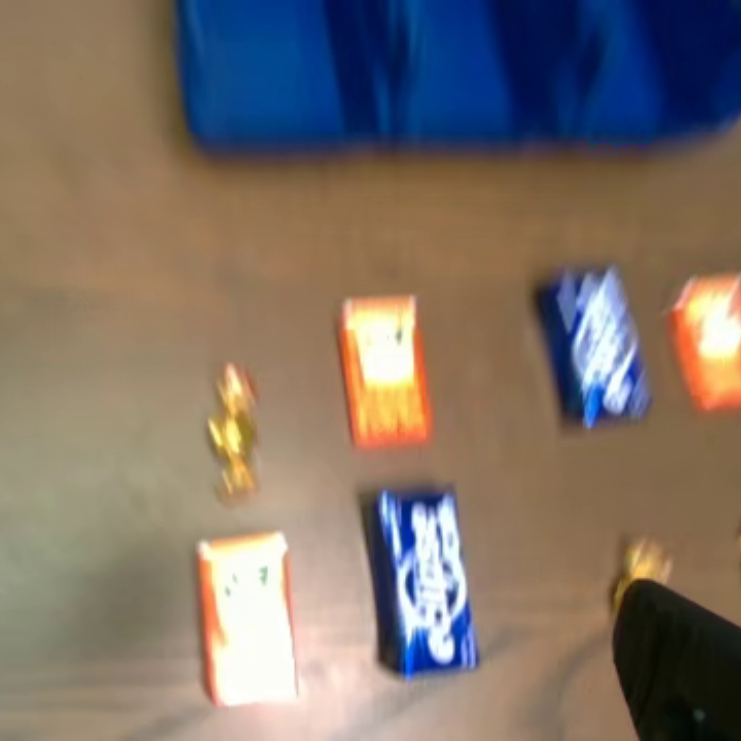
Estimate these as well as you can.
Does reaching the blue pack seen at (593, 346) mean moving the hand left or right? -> right
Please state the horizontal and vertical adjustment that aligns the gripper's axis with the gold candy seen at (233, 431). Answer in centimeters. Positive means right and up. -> -3.5, -9.0
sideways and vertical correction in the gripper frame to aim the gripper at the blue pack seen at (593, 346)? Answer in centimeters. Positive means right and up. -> 14.5, -6.7
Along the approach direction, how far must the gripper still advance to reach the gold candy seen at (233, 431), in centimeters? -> 19.5
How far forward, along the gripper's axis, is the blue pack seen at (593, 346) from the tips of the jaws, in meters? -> 0.251
